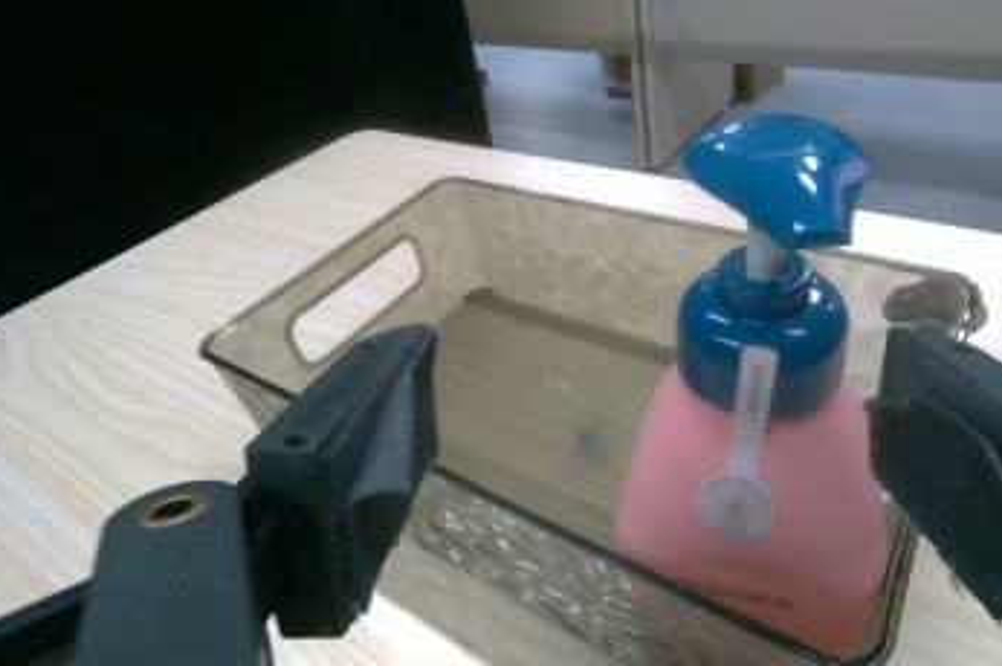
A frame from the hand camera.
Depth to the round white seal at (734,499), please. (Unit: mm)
The distance between the lens and the round white seal at (734,499) is 142mm.
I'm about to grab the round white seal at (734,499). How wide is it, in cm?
Side to side, the width of the round white seal at (734,499) is about 1.7cm.
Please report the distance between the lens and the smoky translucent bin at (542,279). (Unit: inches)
In this image, the depth of the smoky translucent bin at (542,279) is roughly 13.9in.
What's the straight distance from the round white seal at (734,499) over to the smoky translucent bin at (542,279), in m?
The Euclidean distance from the round white seal at (734,499) to the smoky translucent bin at (542,279) measures 0.228m.
